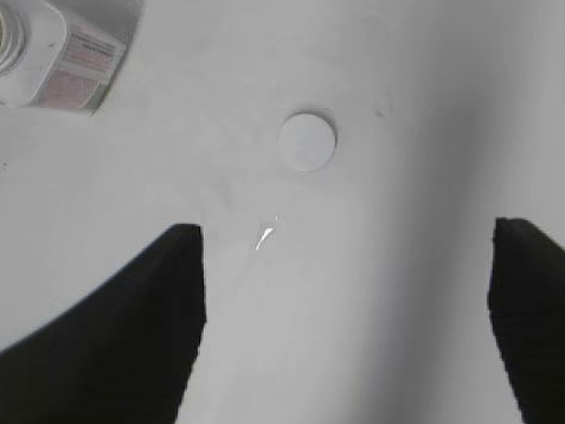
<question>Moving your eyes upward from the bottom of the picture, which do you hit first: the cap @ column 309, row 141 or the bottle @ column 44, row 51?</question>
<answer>the cap</answer>
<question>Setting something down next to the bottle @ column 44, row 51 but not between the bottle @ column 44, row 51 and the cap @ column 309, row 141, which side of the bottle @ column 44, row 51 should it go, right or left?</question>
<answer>left</answer>
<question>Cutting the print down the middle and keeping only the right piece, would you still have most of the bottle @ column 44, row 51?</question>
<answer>no</answer>
